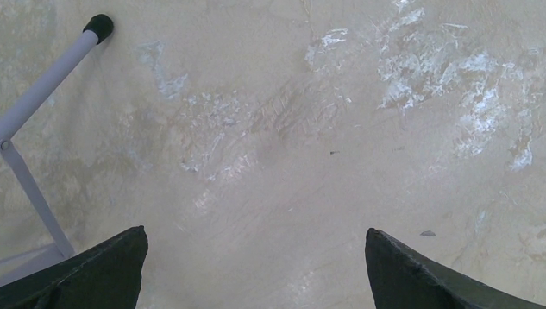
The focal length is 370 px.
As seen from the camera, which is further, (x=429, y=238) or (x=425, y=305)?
(x=429, y=238)

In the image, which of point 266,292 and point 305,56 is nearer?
point 305,56

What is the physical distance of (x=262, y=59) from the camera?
351 mm

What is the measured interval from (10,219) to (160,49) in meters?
0.247

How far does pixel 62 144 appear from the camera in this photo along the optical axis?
378mm

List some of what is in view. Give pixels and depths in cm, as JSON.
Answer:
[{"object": "white stand leg", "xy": [8, 128], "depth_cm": 25.9}]

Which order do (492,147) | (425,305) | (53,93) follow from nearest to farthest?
(425,305) < (492,147) < (53,93)

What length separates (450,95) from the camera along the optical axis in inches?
13.51

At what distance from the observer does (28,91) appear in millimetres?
279

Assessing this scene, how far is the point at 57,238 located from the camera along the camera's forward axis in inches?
13.00

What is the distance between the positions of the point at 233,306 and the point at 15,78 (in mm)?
321

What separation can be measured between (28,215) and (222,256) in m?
0.214

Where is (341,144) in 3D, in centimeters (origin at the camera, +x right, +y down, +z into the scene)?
(6.6, -0.9, 35.7)

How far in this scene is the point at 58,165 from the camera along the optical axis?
0.382m

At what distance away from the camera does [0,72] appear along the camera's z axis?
373 millimetres

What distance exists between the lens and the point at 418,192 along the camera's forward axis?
1.173 feet

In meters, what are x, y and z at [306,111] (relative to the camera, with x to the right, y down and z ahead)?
(0.032, -0.040, 0.355)

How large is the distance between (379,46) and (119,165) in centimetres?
27.8
